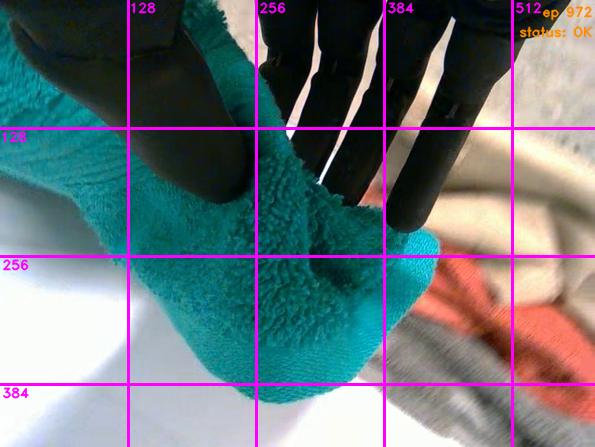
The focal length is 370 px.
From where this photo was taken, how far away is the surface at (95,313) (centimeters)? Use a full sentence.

The z-distance from the camera to the surface at (95,313) is 18.5 cm.

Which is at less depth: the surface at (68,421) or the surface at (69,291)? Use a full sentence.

Of the surface at (68,421) and the surface at (69,291), the one in front from the camera's view is the surface at (68,421).

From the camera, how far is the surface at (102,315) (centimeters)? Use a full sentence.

The distance between the lens and the surface at (102,315) is 18.6 cm.

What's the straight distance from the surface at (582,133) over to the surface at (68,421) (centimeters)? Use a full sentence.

In the real scene, the surface at (582,133) and the surface at (68,421) are separated by 68.4 cm, point to point.

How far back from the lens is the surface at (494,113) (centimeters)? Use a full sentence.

The surface at (494,113) appears at a camera distance of 55.9 cm.

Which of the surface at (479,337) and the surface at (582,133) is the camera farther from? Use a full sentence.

Of the surface at (479,337) and the surface at (582,133), the one with the larger depth is the surface at (582,133).

